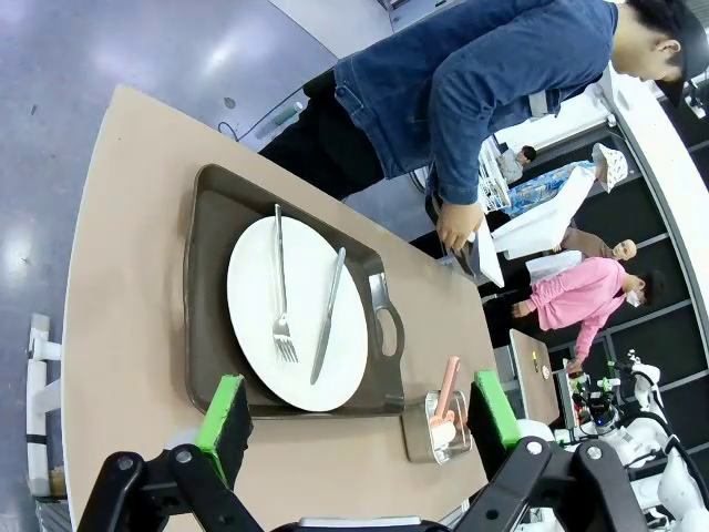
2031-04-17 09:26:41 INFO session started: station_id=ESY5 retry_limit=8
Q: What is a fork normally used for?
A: A fork is normally used for picking up food and bringing it to the mouth.
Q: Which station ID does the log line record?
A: The log line records the station ID ESY5.
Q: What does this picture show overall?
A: A robot's two green-tipped gripper fingers reach toward a table holding a brown tray with a white plate, a fork and a knife, while several people stand in the background.
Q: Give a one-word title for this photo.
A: Robotics
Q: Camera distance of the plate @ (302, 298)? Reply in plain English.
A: Approximately 52.1 cm.
